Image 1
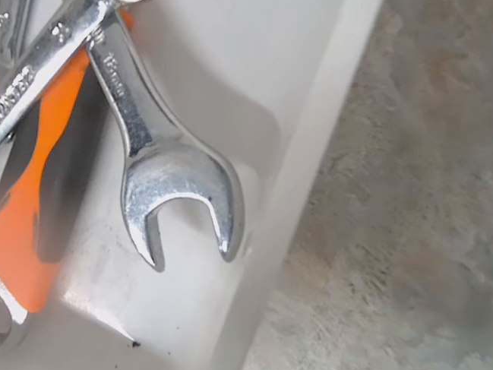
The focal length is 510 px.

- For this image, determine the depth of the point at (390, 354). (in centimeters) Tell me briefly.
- About 16.0 centimetres from the camera.
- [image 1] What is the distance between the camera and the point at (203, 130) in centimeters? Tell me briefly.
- 15.9 centimetres or so.
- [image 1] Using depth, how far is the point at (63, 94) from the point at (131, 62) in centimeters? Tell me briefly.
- 2.5 centimetres or so.
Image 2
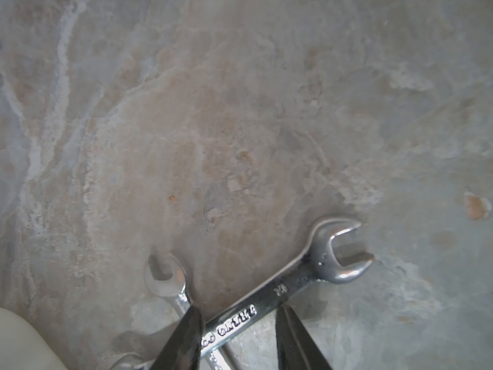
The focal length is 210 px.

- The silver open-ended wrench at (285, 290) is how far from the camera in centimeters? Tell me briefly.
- Roughly 9.1 centimetres.
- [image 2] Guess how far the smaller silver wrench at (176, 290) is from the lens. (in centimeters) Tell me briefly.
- The camera is 10.3 centimetres from the smaller silver wrench at (176, 290).
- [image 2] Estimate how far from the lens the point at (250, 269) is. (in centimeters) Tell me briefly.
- Somewhere near 9.7 centimetres.
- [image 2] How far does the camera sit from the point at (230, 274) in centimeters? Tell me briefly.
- Its depth is about 9.9 centimetres.
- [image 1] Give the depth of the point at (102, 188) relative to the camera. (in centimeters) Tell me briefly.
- 16.6 centimetres, roughly.
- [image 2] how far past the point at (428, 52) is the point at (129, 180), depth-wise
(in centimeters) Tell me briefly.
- 2.3 centimetres more distance.
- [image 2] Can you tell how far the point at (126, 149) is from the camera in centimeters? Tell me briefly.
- Depth: 9.9 centimetres.
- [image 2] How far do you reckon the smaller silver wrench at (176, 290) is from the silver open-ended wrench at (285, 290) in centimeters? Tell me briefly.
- roughly 5.5 centimetres
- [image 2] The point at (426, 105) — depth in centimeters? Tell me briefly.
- The point at (426, 105) sits about 8.0 centimetres away.
